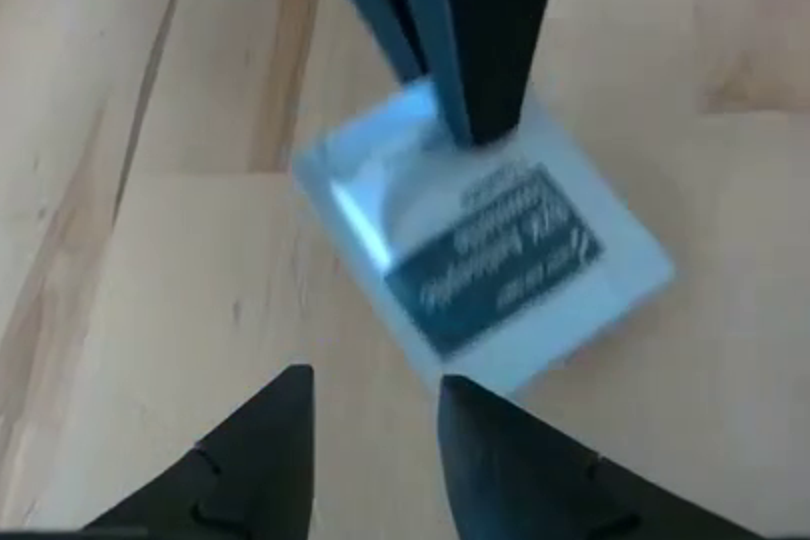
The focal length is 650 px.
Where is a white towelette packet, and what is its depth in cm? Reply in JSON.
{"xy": [501, 255], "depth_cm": 11.7}
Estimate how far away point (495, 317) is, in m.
0.115
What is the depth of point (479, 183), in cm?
11.8
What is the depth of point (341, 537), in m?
0.120
